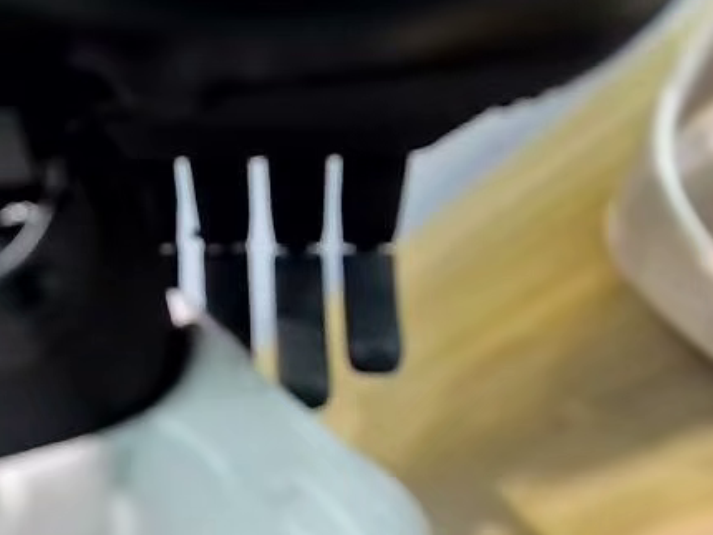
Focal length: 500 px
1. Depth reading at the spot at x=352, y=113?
6.3 cm
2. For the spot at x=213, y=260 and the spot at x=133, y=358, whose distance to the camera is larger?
The spot at x=213, y=260
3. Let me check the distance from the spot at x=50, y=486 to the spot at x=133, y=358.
1.7 cm
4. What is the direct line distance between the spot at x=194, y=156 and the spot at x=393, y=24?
4.1 cm
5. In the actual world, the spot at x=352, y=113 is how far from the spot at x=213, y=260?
8.6 cm
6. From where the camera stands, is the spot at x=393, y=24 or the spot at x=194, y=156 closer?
The spot at x=393, y=24
